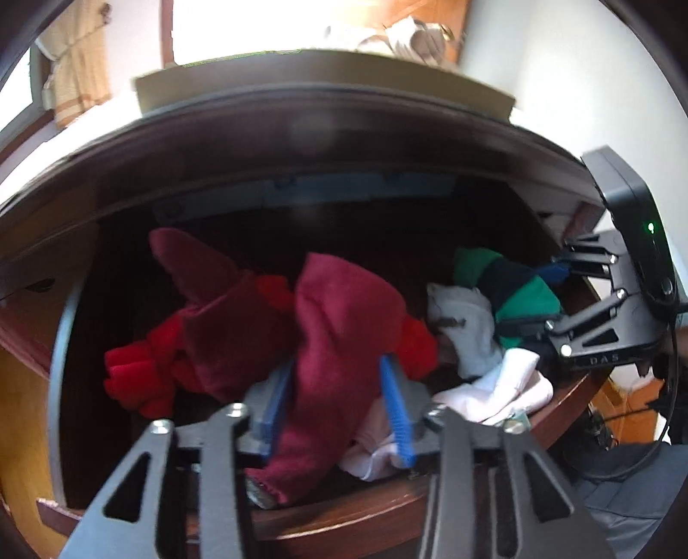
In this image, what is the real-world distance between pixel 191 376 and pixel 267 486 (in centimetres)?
11.2

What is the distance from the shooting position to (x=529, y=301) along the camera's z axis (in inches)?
5.27

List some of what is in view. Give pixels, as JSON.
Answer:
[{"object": "drawer", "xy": [344, 512]}]

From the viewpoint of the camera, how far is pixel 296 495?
0.101 m

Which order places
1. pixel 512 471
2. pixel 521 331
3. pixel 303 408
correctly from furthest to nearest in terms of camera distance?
1. pixel 521 331
2. pixel 303 408
3. pixel 512 471

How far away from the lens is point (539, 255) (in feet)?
0.655

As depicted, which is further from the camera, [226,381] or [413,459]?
[226,381]

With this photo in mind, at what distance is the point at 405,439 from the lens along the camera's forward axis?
0.222 ft

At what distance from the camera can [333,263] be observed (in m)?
0.110

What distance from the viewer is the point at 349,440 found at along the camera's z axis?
0.369 ft

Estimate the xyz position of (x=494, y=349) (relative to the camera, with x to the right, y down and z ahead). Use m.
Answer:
(0.109, 0.038, 0.155)

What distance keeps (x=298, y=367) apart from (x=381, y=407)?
0.048 metres

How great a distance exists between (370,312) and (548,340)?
0.102m

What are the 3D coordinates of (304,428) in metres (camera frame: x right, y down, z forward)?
(-0.013, 0.056, 0.100)

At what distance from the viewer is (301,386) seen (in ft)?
0.328

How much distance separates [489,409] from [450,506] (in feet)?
0.369

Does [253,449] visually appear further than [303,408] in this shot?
No

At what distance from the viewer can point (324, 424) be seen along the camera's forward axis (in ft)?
0.337
